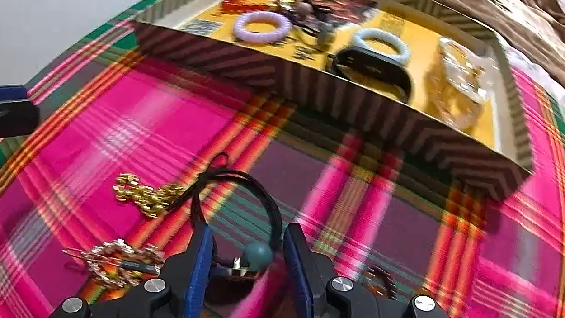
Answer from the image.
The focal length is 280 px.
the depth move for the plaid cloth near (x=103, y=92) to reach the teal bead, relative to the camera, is closer
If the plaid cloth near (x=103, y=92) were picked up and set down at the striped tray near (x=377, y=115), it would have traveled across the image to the right.
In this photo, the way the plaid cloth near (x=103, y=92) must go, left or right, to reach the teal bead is right.
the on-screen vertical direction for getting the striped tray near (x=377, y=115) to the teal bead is down
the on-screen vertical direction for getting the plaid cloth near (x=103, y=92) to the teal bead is down
